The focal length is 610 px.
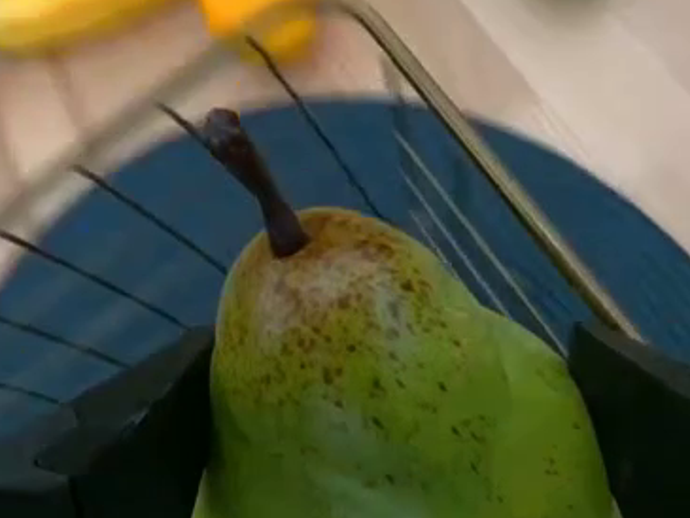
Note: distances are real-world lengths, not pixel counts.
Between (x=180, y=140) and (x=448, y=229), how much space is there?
13.9cm

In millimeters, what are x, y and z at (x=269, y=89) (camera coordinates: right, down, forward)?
(-37, -82, 291)

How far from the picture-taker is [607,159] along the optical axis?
0.241 meters

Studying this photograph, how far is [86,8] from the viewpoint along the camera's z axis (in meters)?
0.308

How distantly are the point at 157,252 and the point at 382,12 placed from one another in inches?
6.09

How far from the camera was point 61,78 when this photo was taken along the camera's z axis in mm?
330

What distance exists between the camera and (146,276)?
0.283 metres

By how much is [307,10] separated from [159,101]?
0.093 metres

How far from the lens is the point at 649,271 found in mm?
223

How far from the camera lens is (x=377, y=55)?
0.920 feet

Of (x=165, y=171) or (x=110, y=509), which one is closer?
(x=110, y=509)

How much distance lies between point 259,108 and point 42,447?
24.1cm

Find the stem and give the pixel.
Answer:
(252, 180)

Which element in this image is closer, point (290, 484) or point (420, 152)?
point (290, 484)

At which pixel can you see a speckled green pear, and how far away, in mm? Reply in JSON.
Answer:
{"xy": [377, 411], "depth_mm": 76}

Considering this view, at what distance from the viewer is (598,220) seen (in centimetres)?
23.2

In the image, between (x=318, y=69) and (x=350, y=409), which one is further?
(x=318, y=69)

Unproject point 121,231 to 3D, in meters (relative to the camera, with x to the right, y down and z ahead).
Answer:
(-0.108, -0.013, 0.293)

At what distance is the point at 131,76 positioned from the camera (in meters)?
0.317
